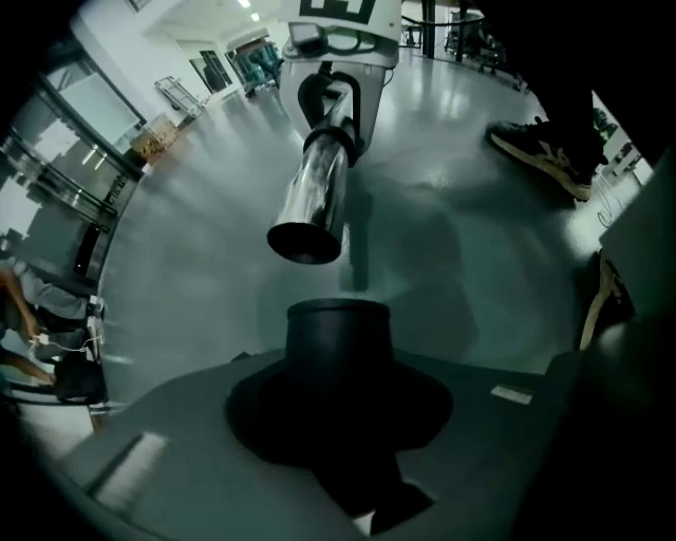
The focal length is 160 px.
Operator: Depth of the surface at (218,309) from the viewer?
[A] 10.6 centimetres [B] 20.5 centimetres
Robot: [B]
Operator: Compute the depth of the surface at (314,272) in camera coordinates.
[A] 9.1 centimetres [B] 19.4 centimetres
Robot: [B]
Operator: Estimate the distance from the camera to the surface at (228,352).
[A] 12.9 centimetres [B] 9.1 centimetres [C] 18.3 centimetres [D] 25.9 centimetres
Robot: [C]
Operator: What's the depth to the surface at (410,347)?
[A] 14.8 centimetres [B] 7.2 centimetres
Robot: [A]
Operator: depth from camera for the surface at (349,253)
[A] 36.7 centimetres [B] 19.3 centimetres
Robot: [B]
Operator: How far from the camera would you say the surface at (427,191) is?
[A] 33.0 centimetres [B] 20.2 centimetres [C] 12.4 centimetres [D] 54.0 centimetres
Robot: [B]
